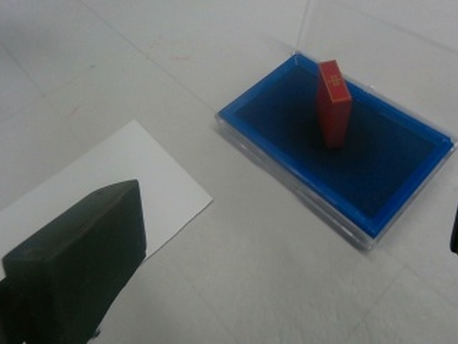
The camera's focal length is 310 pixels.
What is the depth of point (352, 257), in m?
0.176
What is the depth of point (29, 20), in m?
0.339
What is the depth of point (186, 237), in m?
0.191
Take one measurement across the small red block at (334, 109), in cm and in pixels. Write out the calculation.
Physical span ≈ 5.1 cm
Edges: (334, 60), (334, 148)
Span in pixels = 148 - 60 = 88 px
